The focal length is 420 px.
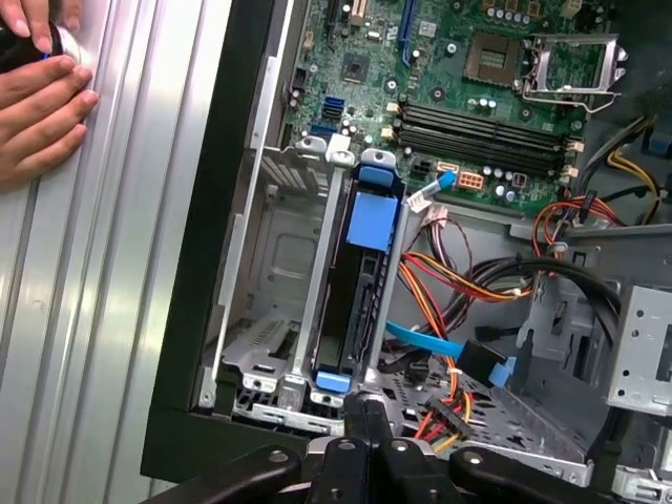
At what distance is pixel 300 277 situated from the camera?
0.362m

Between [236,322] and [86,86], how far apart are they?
9.96 inches

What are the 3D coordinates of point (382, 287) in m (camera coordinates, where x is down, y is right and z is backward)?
(0.016, 0.024, -0.218)

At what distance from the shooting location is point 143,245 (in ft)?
1.212

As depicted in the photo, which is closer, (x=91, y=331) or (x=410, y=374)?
(x=410, y=374)

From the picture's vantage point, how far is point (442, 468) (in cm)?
10.1

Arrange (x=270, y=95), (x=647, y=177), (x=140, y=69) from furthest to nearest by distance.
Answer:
(x=140, y=69) > (x=647, y=177) > (x=270, y=95)

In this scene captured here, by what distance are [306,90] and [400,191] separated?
0.173m

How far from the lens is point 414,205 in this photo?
0.978 ft

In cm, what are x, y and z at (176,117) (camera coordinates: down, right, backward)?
(-12.4, -14.1, -36.5)

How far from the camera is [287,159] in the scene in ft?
0.757

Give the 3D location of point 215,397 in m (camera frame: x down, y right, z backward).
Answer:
(0.067, -0.058, -0.198)

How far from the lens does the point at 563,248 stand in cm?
31.0

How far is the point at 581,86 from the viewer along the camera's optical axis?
1.096 ft

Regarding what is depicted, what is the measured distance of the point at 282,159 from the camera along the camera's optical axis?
23.2 centimetres

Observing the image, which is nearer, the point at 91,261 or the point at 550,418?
the point at 550,418

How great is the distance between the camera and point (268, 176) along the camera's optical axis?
31.2 cm

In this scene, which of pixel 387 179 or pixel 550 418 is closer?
pixel 387 179

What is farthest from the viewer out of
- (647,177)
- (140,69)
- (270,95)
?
(140,69)

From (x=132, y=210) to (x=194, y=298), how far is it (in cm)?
22.0

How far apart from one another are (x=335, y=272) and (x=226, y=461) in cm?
10.4

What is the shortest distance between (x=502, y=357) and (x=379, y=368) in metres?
0.157

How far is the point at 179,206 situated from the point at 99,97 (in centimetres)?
12.0
